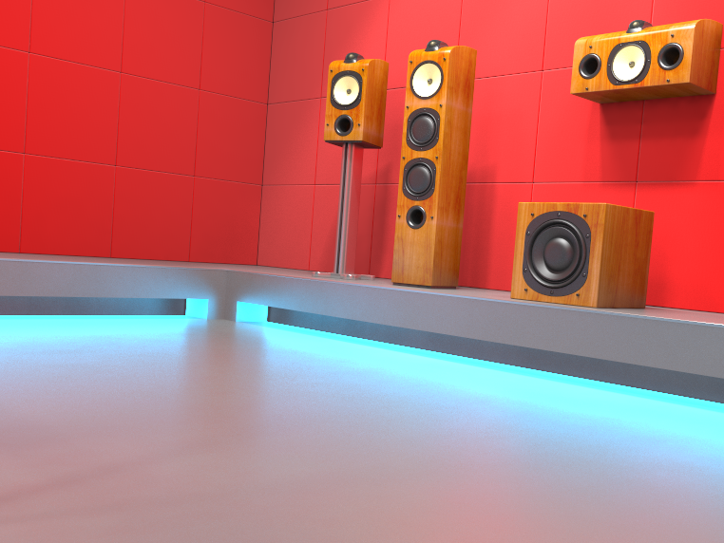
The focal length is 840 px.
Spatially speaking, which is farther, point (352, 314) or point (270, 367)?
point (352, 314)

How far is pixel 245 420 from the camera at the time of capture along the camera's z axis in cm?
182

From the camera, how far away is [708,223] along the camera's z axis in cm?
326

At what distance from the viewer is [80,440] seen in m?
1.53

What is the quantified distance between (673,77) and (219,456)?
2398mm

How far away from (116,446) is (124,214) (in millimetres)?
3291

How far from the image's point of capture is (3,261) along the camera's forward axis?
338 cm

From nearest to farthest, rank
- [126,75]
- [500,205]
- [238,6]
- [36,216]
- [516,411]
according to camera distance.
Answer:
[516,411]
[500,205]
[36,216]
[126,75]
[238,6]

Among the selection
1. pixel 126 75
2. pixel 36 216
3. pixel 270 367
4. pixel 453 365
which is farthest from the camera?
pixel 126 75

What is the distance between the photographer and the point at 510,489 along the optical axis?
143cm

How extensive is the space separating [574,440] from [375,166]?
2873 mm

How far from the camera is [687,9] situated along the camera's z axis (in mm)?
3358

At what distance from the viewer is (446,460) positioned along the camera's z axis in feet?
5.23

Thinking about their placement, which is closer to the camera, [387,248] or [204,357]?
[204,357]

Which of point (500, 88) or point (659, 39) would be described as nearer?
point (659, 39)

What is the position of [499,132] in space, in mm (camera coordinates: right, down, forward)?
(642, -650, 3983)

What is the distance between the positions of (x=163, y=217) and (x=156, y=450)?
11.3 ft

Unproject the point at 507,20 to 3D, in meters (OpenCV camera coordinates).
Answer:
(0.68, -1.17, 3.97)

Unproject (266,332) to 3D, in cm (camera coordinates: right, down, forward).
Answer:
(-42, 27, 368)

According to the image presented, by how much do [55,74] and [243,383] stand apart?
2.69 metres

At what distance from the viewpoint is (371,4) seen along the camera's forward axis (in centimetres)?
463

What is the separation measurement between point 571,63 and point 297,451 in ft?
8.81

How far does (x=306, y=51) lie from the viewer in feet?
16.4
